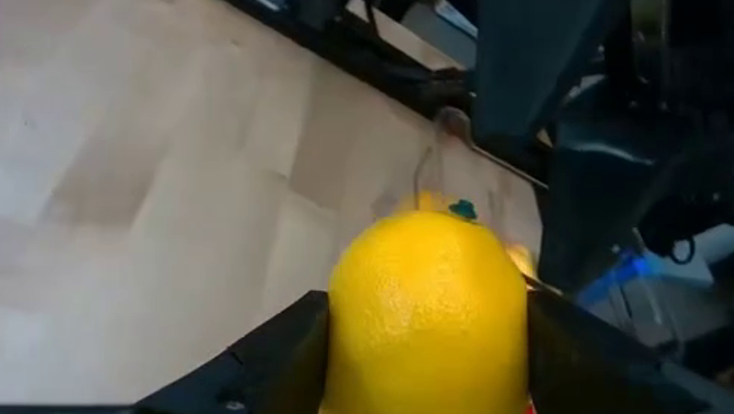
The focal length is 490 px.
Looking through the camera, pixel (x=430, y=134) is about 56.0 cm away.
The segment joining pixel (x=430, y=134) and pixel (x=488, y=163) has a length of 9.1 cm.
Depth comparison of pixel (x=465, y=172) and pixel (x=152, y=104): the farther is pixel (x=465, y=172).
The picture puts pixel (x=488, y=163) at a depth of 60.1 cm.
